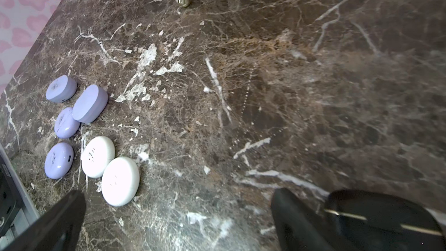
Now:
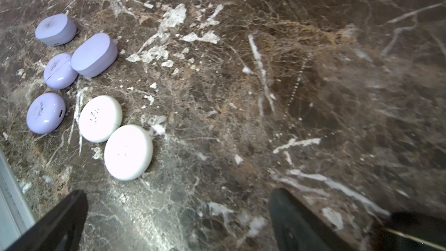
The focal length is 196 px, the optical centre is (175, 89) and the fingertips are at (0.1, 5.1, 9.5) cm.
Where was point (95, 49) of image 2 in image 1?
[88, 98]
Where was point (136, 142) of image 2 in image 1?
[123, 171]
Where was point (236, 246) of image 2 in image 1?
[211, 248]
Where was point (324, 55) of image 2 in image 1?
[266, 62]
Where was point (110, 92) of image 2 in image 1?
[105, 132]
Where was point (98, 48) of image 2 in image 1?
[91, 97]
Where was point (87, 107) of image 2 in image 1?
[86, 149]
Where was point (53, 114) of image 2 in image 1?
[63, 160]
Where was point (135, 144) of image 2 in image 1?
[123, 173]
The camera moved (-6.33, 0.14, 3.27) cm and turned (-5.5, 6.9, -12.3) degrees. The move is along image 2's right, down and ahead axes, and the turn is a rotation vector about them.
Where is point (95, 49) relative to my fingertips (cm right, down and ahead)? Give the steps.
Same point in image 1: (88, 98)
Lens distortion: small
Without the rotation = (88, 98) rotated by (5.5, -6.9, 12.3) degrees = (60, 57)
Disparity in x = 60 − 95 = -35 px
Pixels from centre = 60 − 175 = -115 px
Depth = (focal length × move right − pixels from centre × move ahead) / disparity = (196 × (-6.33) − (-115) × 3.27) / (-35) = (-1240.68 − (-376.05)) / (-35) = -864.63 / (-35) = 24.7 cm
Right of the camera ≈ -10.1 cm
Down from the camera ≈ -4.8 cm
Offset = (right, down, depth) − fingertips = (-10.1, -4.8, 24.7) − (0.1, 5.1, 9.5) = (-10.2, -9.9, 15.2) cm
Between the fingers? no
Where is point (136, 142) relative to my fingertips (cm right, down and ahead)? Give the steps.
Same point in image 1: (123, 171)
Lens distortion: small
Without the rotation = (123, 171) rotated by (5.5, -6.9, 12.3) degrees = (84, 137)
Disparity in x = 84 − 136 = -52 px
Pixels from centre = 84 − 175 = -91 px
Depth = (focal length × move right − pixels from centre × move ahead) / disparity = (196 × (-6.33) − (-91) × 3.27) / (-52) = (-1240.68 − (-297.57)) / (-52) = -943.11 / (-52) = 18.1 cm
Right of the camera ≈ -3.6 cm
Down from the camera ≈ 4.5 cm
Offset = (right, down, depth) − fingertips = (-3.6, 4.5, 18.1) − (0.1, 5.1, 9.5) = (-3.7, -0.6, 8.6) cm
Between the fingers? no
